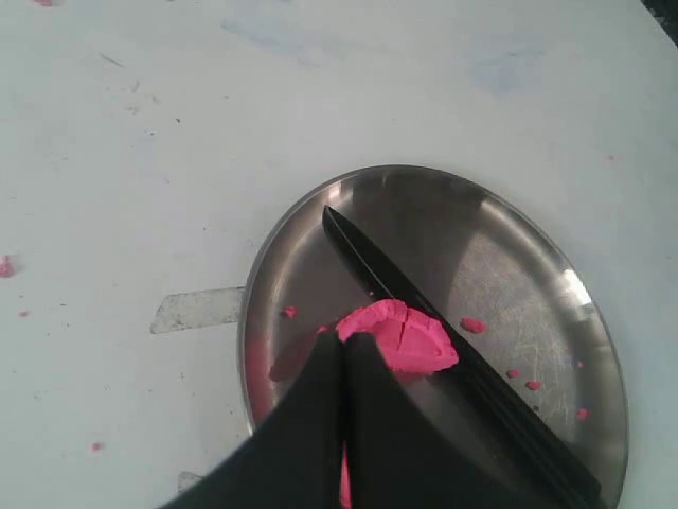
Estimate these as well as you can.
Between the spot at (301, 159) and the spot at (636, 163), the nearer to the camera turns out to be the spot at (301, 159).
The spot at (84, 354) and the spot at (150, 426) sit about 5cm from each other.
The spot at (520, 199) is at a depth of 42cm.
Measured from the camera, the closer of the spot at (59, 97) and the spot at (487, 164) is the spot at (59, 97).
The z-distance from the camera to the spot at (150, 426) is 25cm.
